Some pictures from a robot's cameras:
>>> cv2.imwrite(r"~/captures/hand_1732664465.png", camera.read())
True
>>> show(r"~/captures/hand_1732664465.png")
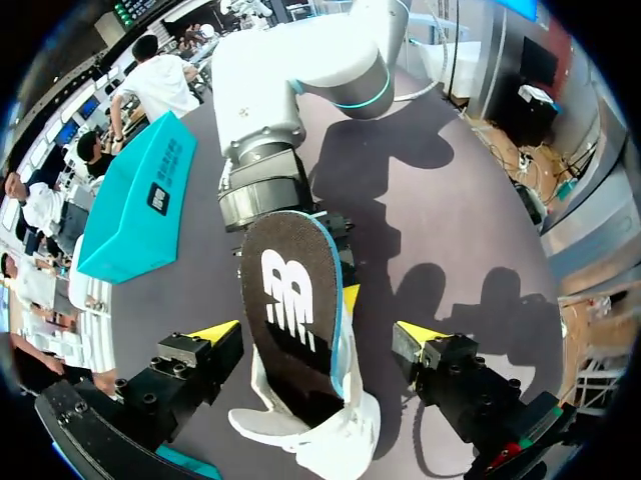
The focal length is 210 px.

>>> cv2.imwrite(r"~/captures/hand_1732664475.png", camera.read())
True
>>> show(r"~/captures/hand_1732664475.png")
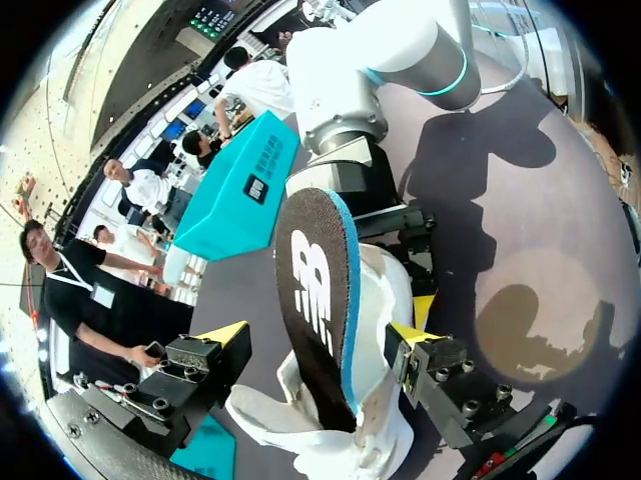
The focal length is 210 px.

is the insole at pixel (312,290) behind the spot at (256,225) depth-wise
No.
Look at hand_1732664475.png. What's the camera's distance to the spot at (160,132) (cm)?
412.8 cm.
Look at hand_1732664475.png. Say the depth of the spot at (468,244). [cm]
19.4 cm.
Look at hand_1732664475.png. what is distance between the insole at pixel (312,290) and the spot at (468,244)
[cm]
19.7 cm.
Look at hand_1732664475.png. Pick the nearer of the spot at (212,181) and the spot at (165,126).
The spot at (212,181).
